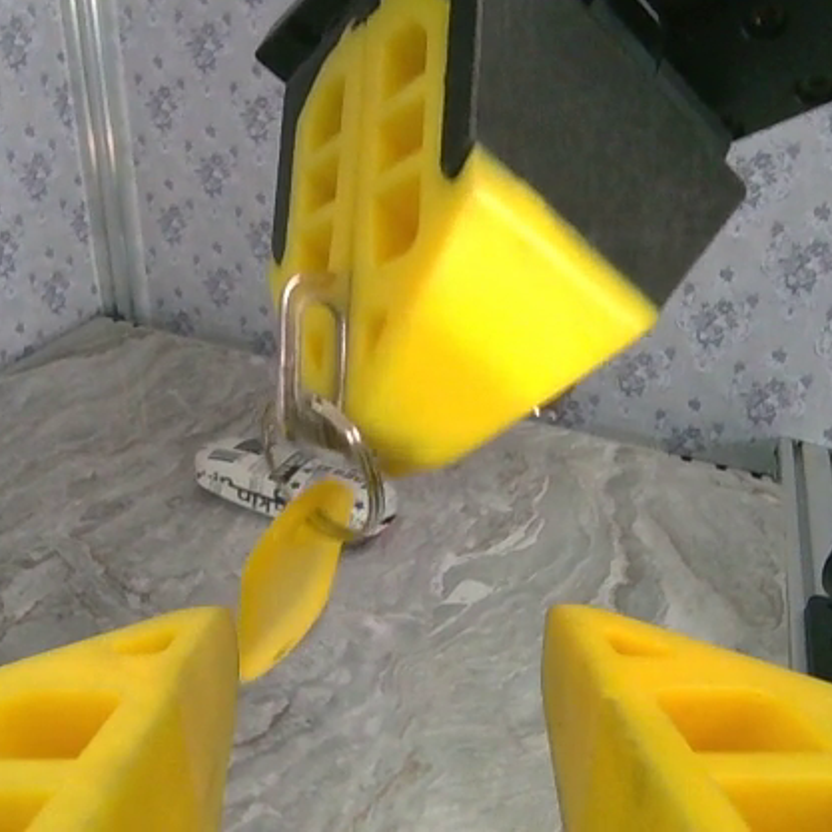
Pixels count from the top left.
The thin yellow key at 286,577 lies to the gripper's left.
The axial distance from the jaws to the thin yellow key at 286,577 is 0.034 metres.
